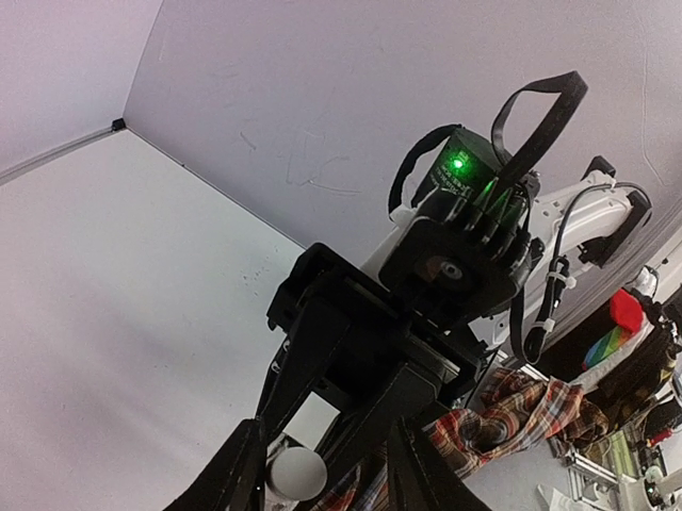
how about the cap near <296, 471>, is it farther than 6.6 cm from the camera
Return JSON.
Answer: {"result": true}
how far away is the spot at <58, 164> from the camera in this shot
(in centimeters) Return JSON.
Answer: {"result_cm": 48.8}
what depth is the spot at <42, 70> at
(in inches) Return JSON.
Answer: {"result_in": 15.4}
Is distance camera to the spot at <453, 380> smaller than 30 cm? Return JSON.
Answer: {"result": true}
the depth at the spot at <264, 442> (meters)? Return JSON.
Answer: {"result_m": 0.084}
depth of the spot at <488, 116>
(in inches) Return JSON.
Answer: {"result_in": 20.9}
